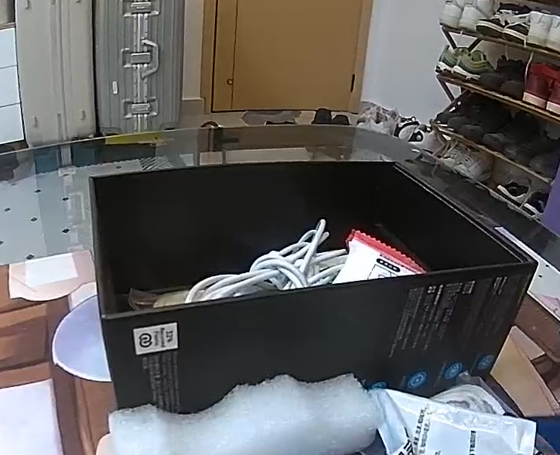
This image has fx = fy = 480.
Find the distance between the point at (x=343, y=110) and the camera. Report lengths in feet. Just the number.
9.0

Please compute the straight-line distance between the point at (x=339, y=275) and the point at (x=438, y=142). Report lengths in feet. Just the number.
6.4

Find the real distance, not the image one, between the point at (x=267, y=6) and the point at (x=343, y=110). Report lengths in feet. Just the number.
2.5

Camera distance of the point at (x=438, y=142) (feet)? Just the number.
6.6

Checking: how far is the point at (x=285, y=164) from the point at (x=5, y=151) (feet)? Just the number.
6.1

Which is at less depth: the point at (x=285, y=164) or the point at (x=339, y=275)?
point at (x=339, y=275)

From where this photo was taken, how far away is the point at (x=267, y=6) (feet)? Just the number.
7.6

